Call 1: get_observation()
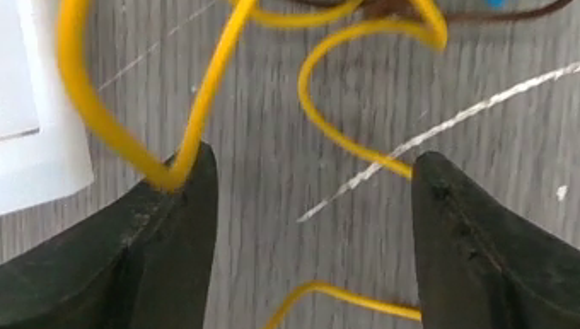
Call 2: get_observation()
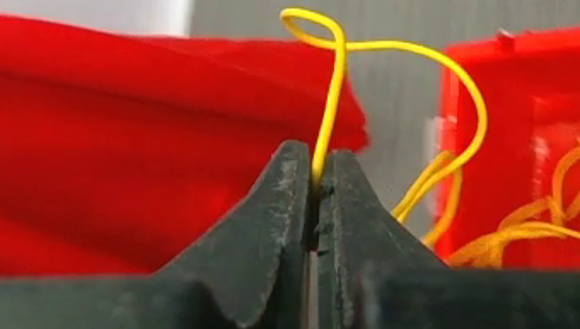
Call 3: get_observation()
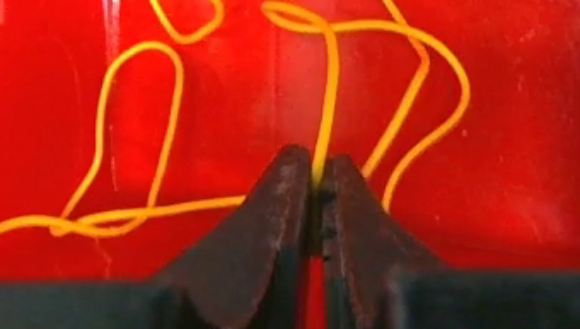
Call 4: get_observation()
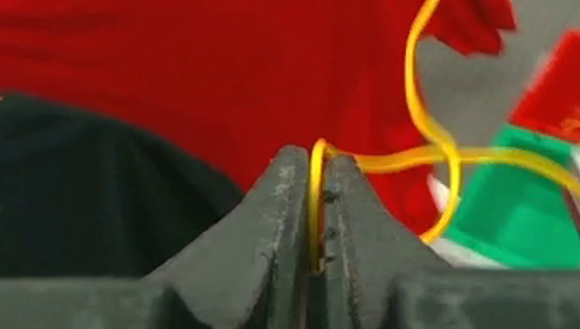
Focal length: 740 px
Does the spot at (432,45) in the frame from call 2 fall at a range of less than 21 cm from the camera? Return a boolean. false
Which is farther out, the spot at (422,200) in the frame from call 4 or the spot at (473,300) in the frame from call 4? the spot at (422,200) in the frame from call 4
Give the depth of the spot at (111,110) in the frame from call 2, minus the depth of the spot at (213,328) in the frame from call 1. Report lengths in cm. 9.8 cm
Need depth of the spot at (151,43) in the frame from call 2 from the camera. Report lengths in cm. approximately 28.9 cm
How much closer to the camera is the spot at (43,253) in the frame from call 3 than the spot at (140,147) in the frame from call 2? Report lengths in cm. 11.2 cm
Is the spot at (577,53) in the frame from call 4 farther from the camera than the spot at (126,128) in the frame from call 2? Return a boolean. true
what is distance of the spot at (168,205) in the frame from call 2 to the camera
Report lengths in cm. approximately 34.3 cm
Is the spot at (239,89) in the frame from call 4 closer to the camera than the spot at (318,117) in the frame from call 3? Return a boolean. false
